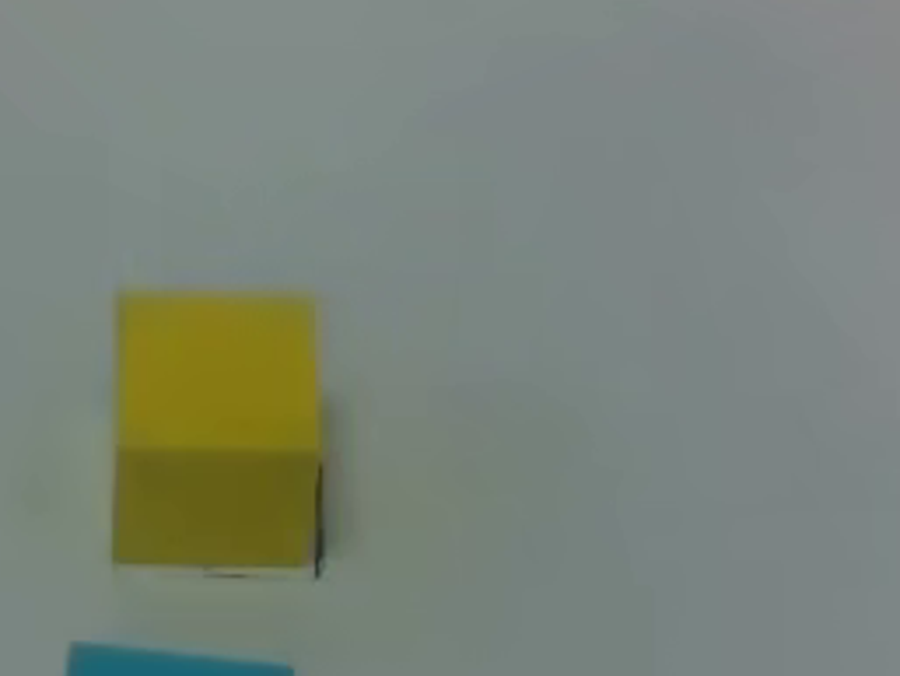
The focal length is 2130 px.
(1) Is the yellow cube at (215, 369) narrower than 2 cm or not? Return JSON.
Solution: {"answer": false}
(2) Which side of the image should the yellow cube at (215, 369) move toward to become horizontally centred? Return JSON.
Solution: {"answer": "right"}
